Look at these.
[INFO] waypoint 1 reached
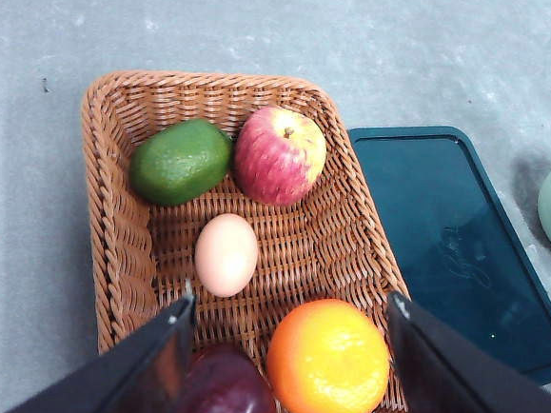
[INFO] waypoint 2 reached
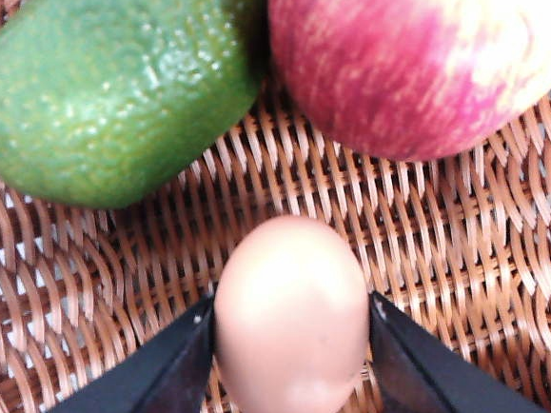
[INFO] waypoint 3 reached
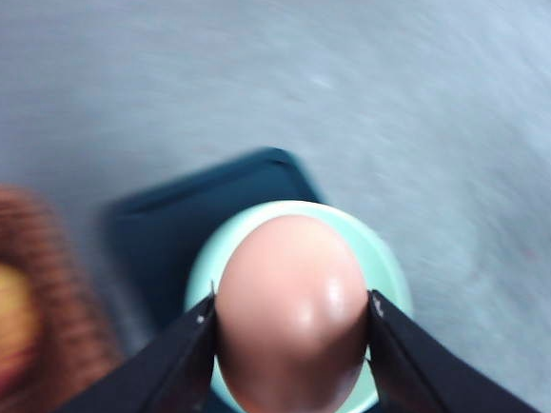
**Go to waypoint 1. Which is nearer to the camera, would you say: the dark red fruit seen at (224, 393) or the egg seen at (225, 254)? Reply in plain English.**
The dark red fruit sits closer.

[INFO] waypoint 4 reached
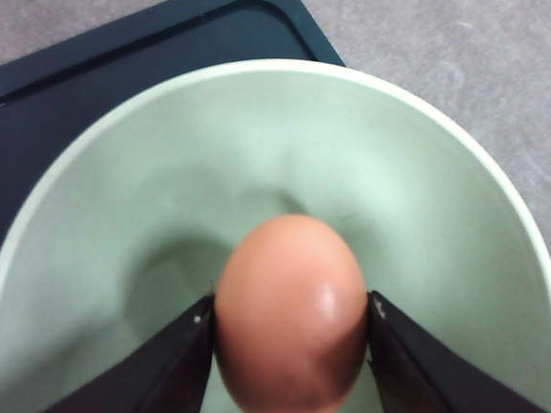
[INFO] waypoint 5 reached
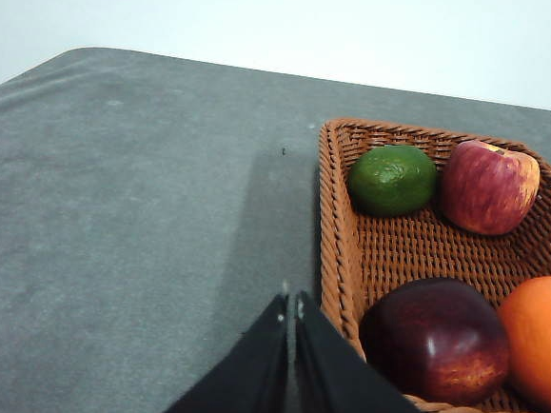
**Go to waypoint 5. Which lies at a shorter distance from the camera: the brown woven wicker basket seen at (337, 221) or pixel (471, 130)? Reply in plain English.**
the brown woven wicker basket seen at (337, 221)

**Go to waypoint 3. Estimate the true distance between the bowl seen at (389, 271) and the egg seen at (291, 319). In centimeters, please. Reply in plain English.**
Looks like 19.7 centimetres.

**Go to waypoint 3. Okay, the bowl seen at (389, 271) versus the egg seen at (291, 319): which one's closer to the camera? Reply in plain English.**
The closer one is the egg.

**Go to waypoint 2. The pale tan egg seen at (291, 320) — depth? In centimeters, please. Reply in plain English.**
Estimated at 10.8 centimetres.

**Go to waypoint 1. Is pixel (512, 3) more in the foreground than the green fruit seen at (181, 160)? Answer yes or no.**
No

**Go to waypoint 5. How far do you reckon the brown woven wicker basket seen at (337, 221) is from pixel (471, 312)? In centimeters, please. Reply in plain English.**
Around 9.0 centimetres.

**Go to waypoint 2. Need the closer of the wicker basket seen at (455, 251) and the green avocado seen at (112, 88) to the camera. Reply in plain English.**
The green avocado is the nearer one.

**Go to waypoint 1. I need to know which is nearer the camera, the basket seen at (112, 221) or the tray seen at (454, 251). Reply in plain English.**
I'd say the basket.

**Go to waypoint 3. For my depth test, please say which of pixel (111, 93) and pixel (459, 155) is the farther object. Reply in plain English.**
Pixel (459, 155).

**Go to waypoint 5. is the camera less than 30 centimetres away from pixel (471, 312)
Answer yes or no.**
Yes

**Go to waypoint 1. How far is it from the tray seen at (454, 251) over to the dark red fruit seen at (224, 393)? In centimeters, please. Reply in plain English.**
Roughly 27.1 centimetres.

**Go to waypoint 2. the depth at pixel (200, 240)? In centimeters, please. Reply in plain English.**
14.5 centimetres.

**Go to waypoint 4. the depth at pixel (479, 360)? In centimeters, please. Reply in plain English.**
That's 12.2 centimetres.

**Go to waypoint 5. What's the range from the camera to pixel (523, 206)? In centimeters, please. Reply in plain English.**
It's 32.1 centimetres away.

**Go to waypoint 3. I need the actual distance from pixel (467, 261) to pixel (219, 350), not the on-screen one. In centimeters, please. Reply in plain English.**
Roughly 33.2 centimetres.

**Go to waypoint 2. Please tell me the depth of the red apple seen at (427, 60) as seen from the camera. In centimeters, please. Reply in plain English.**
I'd estimate 7.3 centimetres.

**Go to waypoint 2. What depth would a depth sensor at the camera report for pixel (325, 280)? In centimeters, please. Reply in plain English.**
Approximately 10.9 centimetres.

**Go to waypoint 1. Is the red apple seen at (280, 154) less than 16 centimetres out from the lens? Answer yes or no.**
No

